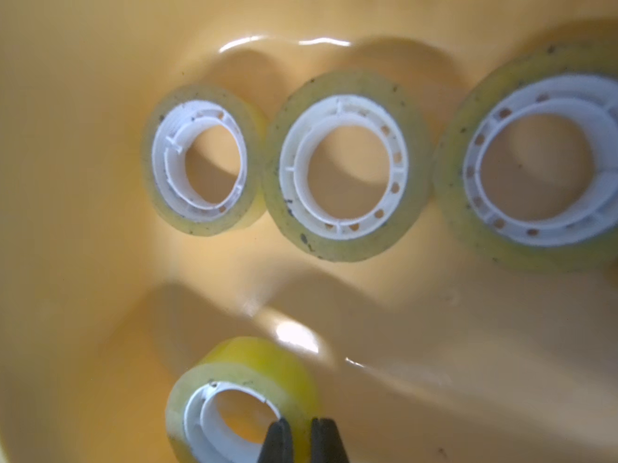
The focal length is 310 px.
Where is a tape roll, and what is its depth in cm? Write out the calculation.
Location: (601, 86)
Edges: (528, 56), (608, 262)
Size in pixels = sqrt((608 - 528)^2 + (262 - 56)^2) = 221 px
Real size: about 4.6 cm
Distance = focal length * real size / size in pixels = 310 * 4.6 / 221 = 6.5 cm
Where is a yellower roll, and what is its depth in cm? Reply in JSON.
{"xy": [200, 108], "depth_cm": 9.4}
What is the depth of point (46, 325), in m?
0.09
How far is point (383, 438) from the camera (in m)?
0.11
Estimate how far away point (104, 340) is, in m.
0.11
